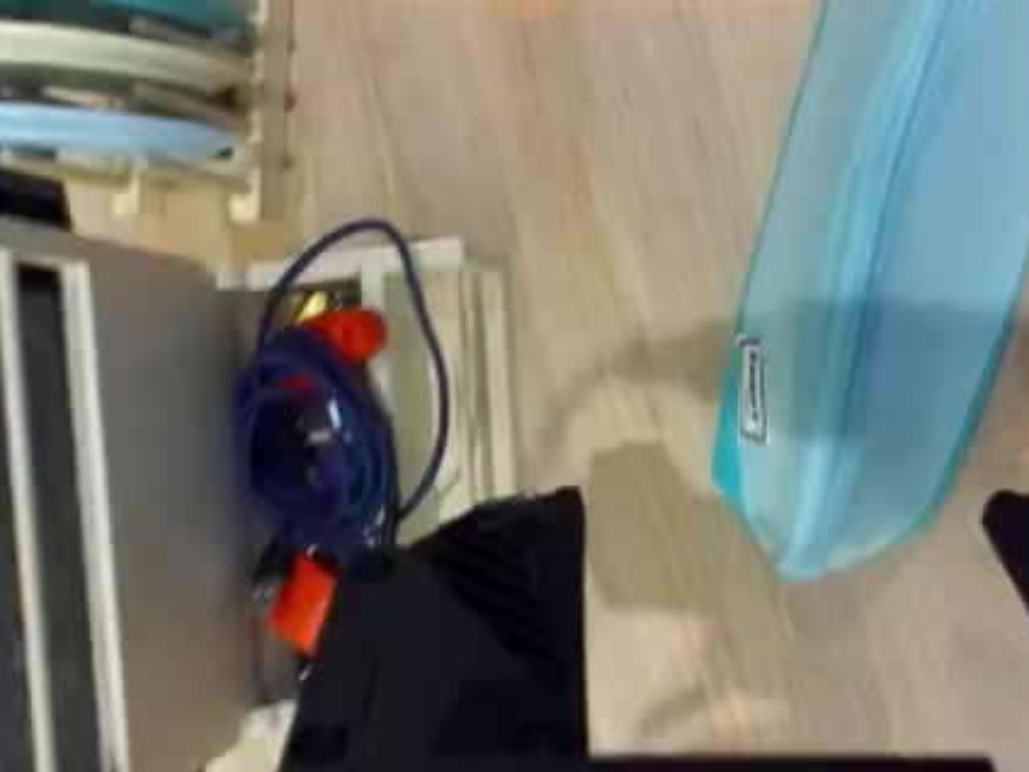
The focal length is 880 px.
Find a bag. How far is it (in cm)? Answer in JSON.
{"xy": [942, 76], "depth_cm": 21.8}
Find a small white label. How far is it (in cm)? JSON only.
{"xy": [753, 367], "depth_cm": 27.7}
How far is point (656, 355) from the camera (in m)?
0.339
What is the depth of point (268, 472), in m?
0.349
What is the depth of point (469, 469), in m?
0.356
